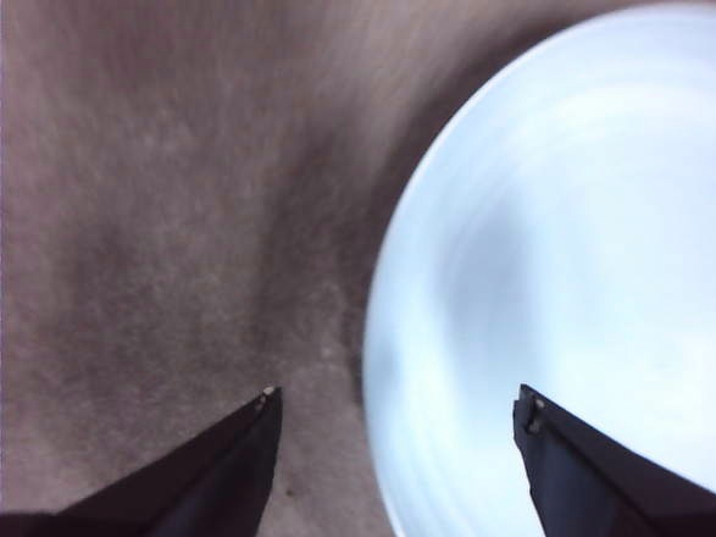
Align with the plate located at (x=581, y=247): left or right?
right
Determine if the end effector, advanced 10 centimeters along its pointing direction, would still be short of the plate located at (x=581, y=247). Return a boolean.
false
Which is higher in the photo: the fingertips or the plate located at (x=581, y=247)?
the plate located at (x=581, y=247)
